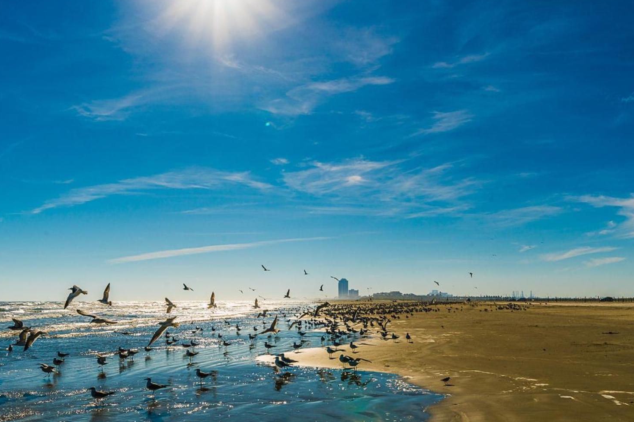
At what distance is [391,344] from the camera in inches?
1019

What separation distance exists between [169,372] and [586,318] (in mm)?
40412

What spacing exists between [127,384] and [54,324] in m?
48.1

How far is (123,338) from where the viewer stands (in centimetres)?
3752

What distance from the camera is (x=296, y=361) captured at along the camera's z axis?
66.9 feet

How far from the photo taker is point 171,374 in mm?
18839

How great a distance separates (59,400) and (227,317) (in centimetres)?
6476

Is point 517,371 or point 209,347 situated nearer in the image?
point 517,371

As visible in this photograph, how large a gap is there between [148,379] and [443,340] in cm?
1845

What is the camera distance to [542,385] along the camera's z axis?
13264mm

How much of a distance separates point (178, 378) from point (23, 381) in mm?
6705

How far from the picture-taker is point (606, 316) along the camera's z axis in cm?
4484

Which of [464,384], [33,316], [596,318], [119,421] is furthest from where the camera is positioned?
[33,316]

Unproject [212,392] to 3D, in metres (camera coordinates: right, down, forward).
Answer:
(-3.76, 6.57, 14.76)

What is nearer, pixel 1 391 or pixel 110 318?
pixel 1 391

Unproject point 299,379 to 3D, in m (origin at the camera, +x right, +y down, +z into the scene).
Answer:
(-0.71, 6.80, 16.53)

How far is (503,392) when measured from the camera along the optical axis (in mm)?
12579

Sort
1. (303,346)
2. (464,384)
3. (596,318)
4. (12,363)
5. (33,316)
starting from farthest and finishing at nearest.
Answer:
(33,316) → (596,318) → (303,346) → (12,363) → (464,384)

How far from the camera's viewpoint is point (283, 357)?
1760cm

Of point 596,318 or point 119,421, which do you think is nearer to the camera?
point 119,421

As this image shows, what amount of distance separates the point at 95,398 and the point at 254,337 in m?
19.6

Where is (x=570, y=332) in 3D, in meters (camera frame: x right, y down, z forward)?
(16.83, 8.19, 28.31)

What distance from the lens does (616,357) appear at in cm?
1722
